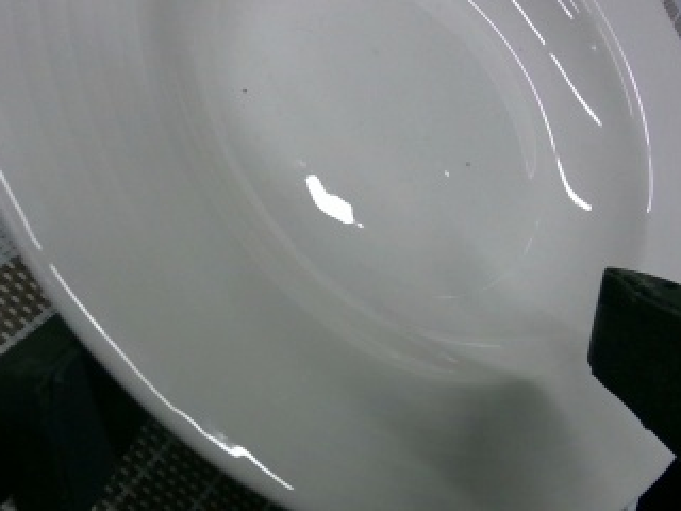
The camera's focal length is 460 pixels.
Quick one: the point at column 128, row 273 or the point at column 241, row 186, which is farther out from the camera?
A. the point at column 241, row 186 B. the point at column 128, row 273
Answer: A. the point at column 241, row 186
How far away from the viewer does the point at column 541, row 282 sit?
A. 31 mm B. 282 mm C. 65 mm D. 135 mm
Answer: D. 135 mm
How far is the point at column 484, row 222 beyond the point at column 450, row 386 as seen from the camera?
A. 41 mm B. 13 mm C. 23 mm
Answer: A. 41 mm
